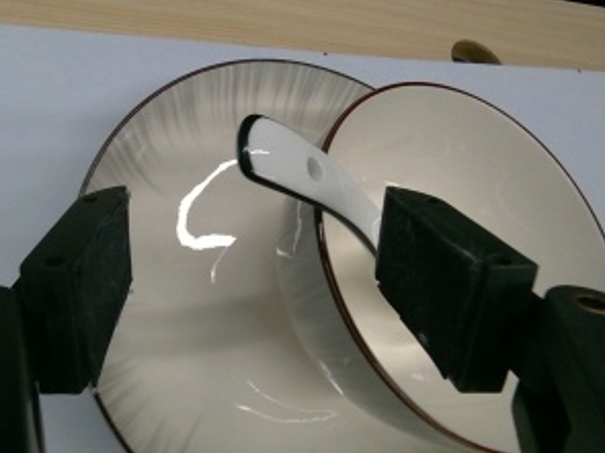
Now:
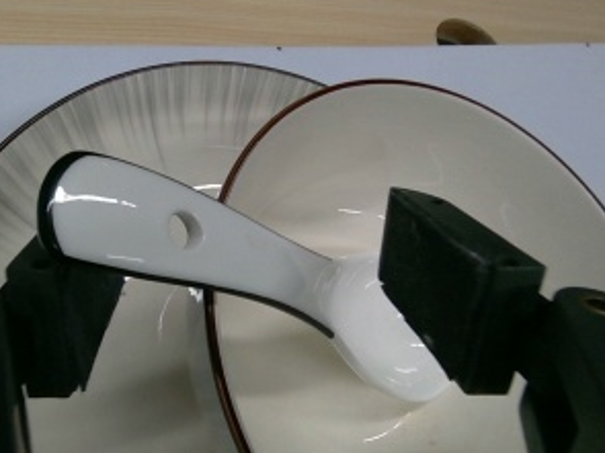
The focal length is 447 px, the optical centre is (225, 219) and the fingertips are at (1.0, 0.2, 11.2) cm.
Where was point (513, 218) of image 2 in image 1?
[507, 200]
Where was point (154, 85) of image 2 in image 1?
[240, 76]
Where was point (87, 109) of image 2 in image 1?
[191, 92]
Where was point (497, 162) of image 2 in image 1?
[504, 153]
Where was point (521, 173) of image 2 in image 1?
[521, 163]
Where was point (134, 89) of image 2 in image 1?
[225, 78]
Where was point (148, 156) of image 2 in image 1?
[228, 134]
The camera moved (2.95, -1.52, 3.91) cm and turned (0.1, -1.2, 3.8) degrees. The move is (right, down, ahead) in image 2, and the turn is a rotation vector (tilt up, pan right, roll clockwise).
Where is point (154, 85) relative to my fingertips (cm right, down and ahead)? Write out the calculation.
Match in image 1: (240, 76)
Lens distortion: small
With the camera's turn undone = (240, 76) rotated by (-0.1, 1.2, -3.8) degrees = (240, 76)
Disparity in x = 240 - 154 = 86 px
Pixels from centre = 240 - 225 = 15 px
Depth = (focal length * move right - pixels from centre * move ahead) / disparity = (447 * 2.95 - 15 * 3.91) / 86 = (1318.65 - 58.65) / 86 = 1260 / 86 = 14.7 cm
Right of the camera = (x - centre x) * depth / focal length = (154 - 225) * 14.7 / 447 = -2.3 cm
Down from the camera = (y - centre y) * depth / focal length = (85 - 219) * 14.7 / 447 = -4.4 cm
Offset = (right, down, depth) - fingertips = (-2.3, -4.4, 14.7) - (1.0, 0.2, 11.2) = (-3.3, -4.6, 3.5) cm
Between the fingers? no
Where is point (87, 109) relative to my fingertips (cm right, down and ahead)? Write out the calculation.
Match in image 1: (191, 92)
Lens distortion: small
With the camera's turn undone = (191, 92) rotated by (-0.1, 1.2, -3.8) degrees = (192, 95)
Disparity in x = 192 - 87 = 105 px
Pixels from centre = 192 - 225 = -33 px
Depth = (focal length * move right - pixels from centre * move ahead) / disparity = (447 * 2.95 - (-33) * 3.91) / 105 = (1318.65 - (-129.03)) / 105 = 1447.68 / 105 = 13.8 cm
Right of the camera = (x - centre x) * depth / focal length = (87 - 225) * 13.8 / 447 = -4.3 cm
Down from the camera = (y - centre y) * depth / focal length = (109 - 219) * 13.8 / 447 = -3.4 cm
Offset = (right, down, depth) - fingertips = (-4.3, -3.4, 13.8) - (1.0, 0.2, 11.2) = (-5.3, -3.6, 2.6) cm
Between the fingers? no
